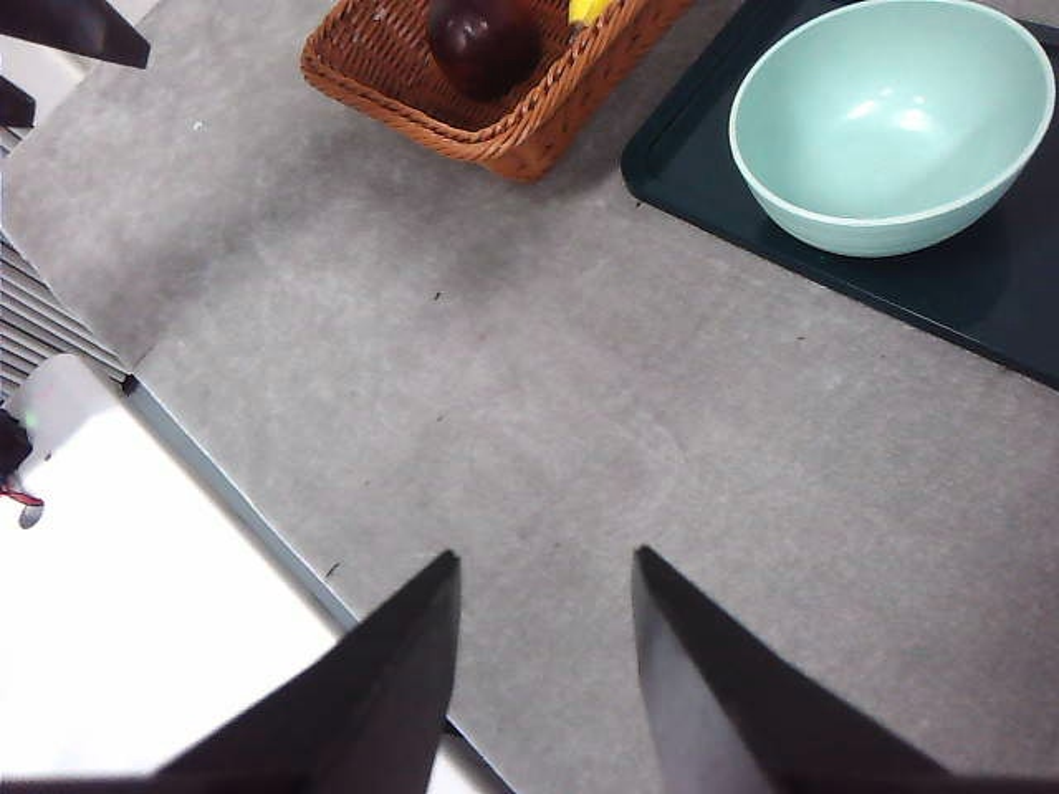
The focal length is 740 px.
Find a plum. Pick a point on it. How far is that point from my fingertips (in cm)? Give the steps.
Where the fingertips would meet: at (548, 573), depth ≈ 12.3 cm
Plum: at (483, 40), depth ≈ 42.9 cm
Ahead = object depth − fingertip depth = 42.9 − 12.3 = 30.6 cm
Right of the fingertips ≈ -3.5 cm
Down from the fingertips ≈ -23.3 cm
Straight-line distance = √(ahead² + right² + down²) = √(30.6² + (-3.5)² + (-23.3)²) = 38.6 cm
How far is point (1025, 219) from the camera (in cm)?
32.2
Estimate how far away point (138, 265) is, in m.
0.526
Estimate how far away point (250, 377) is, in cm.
44.3
